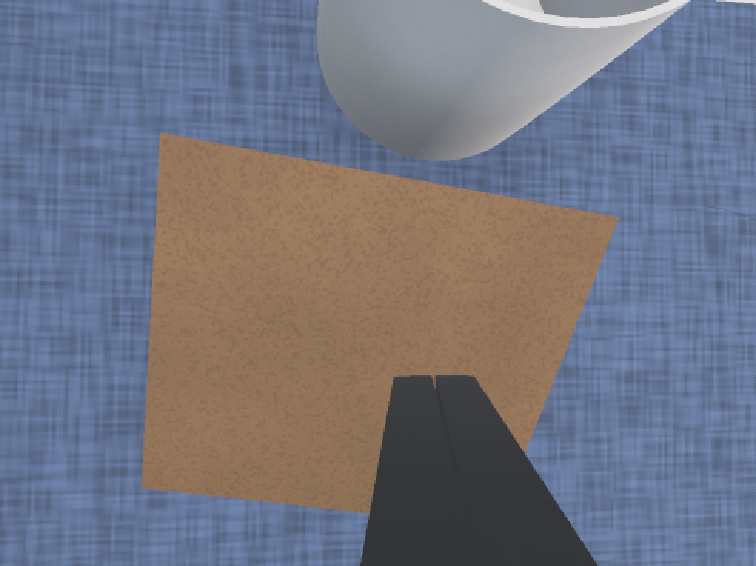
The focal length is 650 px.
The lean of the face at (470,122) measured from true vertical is 1 degree.
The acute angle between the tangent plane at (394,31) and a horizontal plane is 90 degrees.
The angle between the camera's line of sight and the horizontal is 81 degrees.
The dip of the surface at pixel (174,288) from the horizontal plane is 30 degrees.
